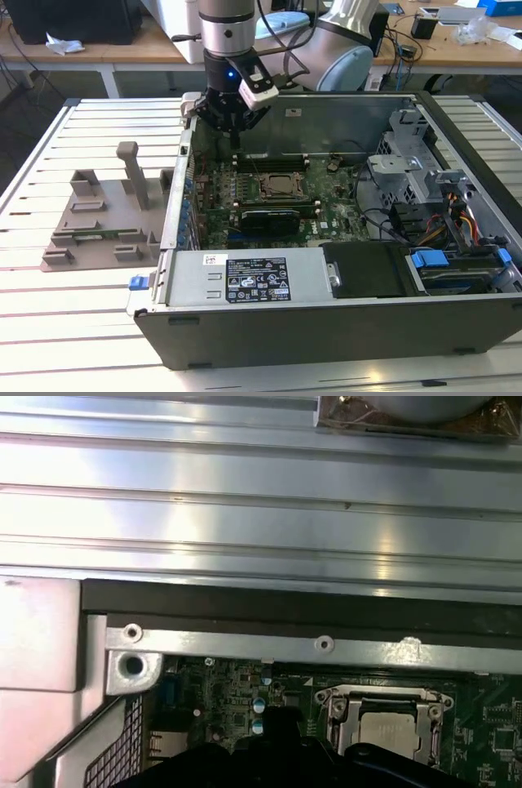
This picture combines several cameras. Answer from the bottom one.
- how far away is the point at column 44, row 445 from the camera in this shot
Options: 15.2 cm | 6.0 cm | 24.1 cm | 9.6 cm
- 24.1 cm
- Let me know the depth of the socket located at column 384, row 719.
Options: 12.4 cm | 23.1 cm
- 23.1 cm
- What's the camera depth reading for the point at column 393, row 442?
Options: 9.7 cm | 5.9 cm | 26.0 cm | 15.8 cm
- 26.0 cm
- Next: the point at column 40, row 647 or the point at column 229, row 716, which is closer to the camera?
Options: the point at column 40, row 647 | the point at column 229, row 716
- the point at column 40, row 647
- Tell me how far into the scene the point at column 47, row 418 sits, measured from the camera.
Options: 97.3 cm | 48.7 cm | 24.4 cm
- 24.4 cm
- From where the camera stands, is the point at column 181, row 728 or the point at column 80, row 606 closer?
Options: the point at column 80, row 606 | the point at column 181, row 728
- the point at column 80, row 606
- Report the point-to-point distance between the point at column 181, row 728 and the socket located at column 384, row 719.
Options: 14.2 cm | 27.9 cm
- 14.2 cm
